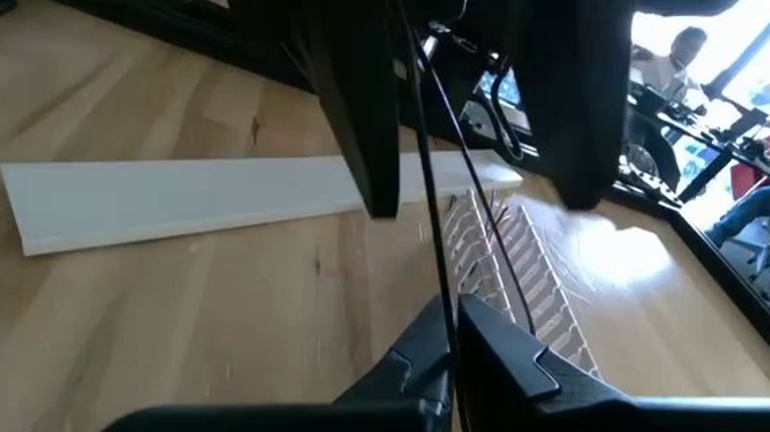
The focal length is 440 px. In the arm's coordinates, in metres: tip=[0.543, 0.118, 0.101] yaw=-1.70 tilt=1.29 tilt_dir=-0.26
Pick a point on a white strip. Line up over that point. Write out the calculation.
White strip: pixel (86, 205)
Where the gripper would land: below the picture
Error right in the picture ≈ -0.142 m
Error up in the picture ≈ 0.099 m
Picture right, in the arm's axes = (cos(yaw), sin(yaw)) = (cos(-1.70), sin(-1.70)) = (-0.129, -0.992)
Picture up, in the arm's axes = (-sin(yaw), cos(yaw)) = (0.992, -0.129)
Move = error right · picture right + error up · picture up = -0.142 · (-0.129, -0.992) + 0.099 · (0.992, -0.129) = (0.117, 0.128) m
Target = tip + move = (0.543, 0.118) + (0.117, 0.128) = (0.660, 0.246) m
Distance to move = √(0.117² + 0.128²) = 0.173 m
Lined up before the move (within 0.02 m)? 0.173 ≥ 0.02, so no
